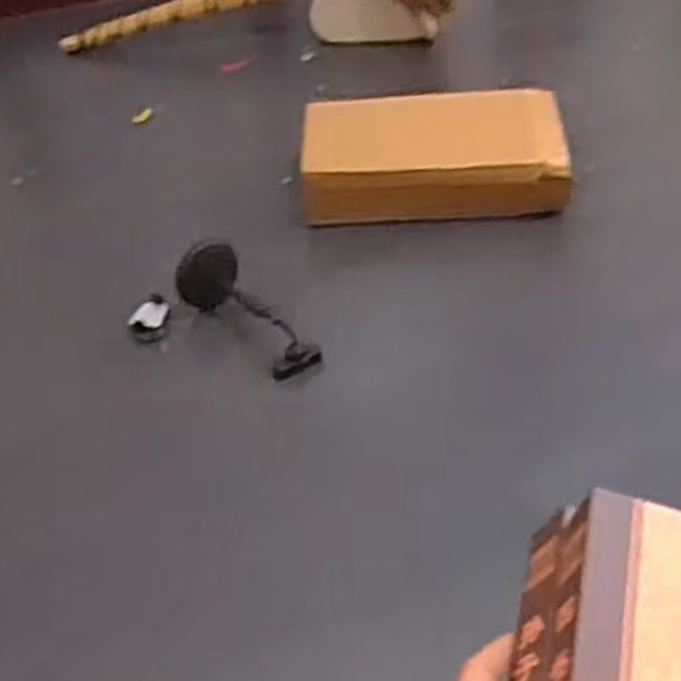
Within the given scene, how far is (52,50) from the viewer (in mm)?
2327

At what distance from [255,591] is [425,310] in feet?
2.280

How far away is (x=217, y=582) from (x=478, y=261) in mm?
778

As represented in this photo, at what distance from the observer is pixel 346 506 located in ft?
4.044

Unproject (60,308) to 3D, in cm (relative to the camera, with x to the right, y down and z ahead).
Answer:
(-54.6, -5.9, 183.2)

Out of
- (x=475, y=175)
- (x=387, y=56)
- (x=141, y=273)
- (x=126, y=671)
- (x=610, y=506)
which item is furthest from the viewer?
(x=387, y=56)

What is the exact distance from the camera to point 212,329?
4.872ft

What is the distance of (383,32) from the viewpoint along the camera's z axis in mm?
2266

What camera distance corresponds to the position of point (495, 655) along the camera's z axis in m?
0.459

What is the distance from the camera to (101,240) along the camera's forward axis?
1943 mm

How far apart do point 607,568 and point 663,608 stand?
2.9cm

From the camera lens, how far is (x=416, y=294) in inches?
66.08

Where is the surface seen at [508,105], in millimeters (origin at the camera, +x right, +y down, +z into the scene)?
(286, -396, 1668)

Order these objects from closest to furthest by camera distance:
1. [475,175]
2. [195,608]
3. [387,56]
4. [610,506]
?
[610,506] → [195,608] → [475,175] → [387,56]

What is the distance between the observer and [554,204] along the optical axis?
162.4 centimetres

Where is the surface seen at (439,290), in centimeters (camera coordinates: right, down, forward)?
(17.3, -8.5, 167.5)

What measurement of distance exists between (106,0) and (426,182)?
4.108 ft

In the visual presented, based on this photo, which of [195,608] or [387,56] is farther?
[387,56]

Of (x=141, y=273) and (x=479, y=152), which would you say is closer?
(x=479, y=152)

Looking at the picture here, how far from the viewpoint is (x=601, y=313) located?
5.402 ft

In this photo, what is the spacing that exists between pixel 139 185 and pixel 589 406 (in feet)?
3.717

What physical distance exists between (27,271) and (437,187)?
2.664 feet

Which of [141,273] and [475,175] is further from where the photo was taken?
[141,273]
